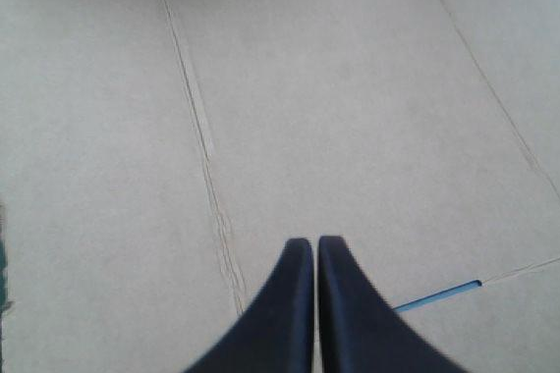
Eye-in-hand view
Prompt: would 400 millimetres of forward travel leave the gripper short of the flat board at (345, 110)
Response: No.

Prompt: Where's the flat board at (345, 110) relative to the claw, left or right? Tell me briefly.
Response: Right!

